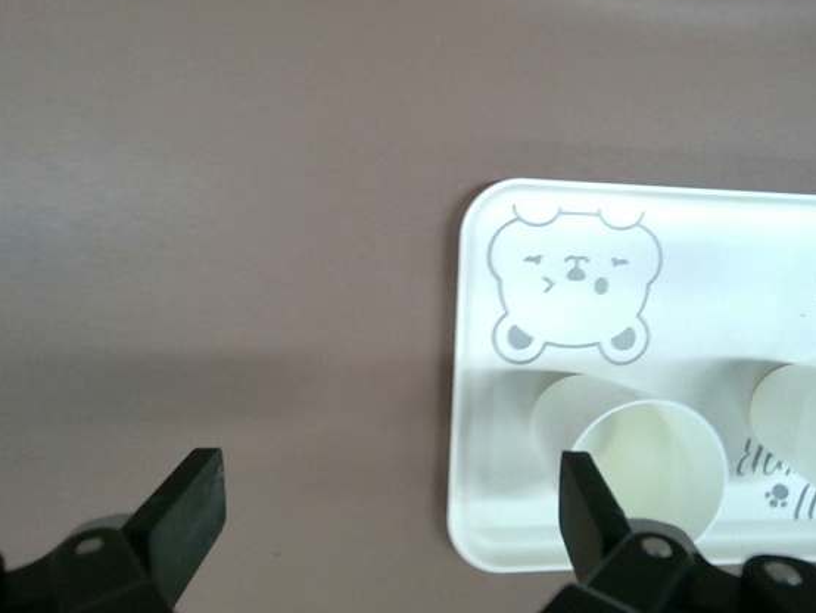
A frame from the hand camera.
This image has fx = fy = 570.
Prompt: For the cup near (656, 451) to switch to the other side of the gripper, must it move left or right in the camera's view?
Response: left

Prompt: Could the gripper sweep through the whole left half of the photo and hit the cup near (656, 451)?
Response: no

